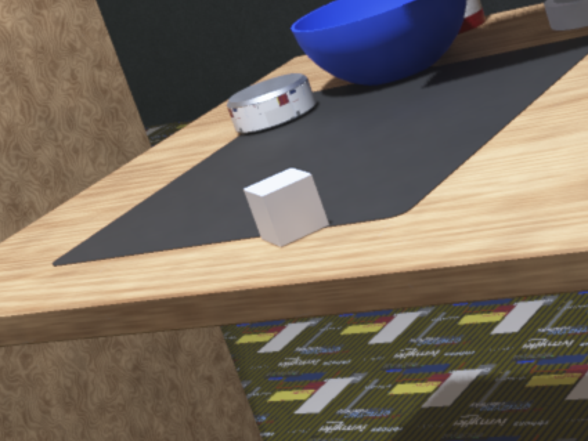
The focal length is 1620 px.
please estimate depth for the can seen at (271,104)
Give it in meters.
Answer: The can seen at (271,104) is at a depth of 1.57 m.
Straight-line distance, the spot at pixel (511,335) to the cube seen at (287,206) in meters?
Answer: Measured in 3D, the distance from the spot at pixel (511,335) to the cube seen at (287,206) is 1.43 m.
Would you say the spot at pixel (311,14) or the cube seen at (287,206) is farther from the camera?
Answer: In terms of distance to the camera, between the spot at pixel (311,14) and the cube seen at (287,206) the larger belongs to the spot at pixel (311,14).
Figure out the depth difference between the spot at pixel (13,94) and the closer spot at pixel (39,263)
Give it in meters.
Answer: The front-to-back separation from the spot at pixel (39,263) back to the spot at pixel (13,94) is 0.54 m.
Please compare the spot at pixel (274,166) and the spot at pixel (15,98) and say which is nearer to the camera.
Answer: Of the spot at pixel (274,166) and the spot at pixel (15,98), the lower depth value goes to the spot at pixel (274,166).
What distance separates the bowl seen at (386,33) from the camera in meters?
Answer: The camera is separated from the bowl seen at (386,33) by 1.54 m.
